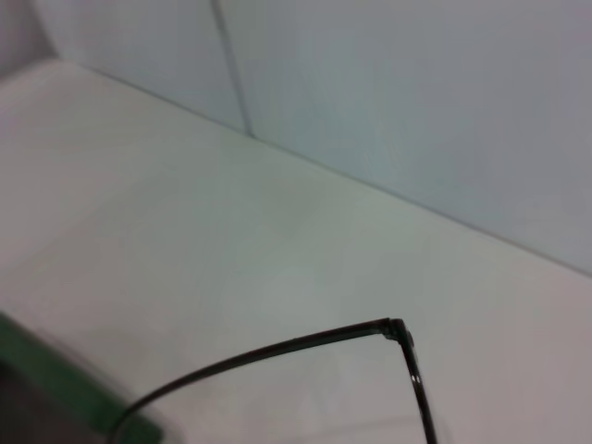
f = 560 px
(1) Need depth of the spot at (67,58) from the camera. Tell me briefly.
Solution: The distance between the lens and the spot at (67,58) is 77.9 cm.
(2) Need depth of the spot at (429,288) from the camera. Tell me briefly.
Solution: The distance between the lens and the spot at (429,288) is 46.7 cm.
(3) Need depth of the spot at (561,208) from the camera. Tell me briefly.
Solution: The distance between the lens and the spot at (561,208) is 42.2 cm.
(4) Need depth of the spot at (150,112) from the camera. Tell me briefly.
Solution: The distance between the lens and the spot at (150,112) is 64.9 cm.
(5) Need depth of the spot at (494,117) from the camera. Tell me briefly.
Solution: The distance between the lens and the spot at (494,117) is 40.0 cm.
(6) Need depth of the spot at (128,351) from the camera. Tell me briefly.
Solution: The distance between the lens and the spot at (128,351) is 44.1 cm.
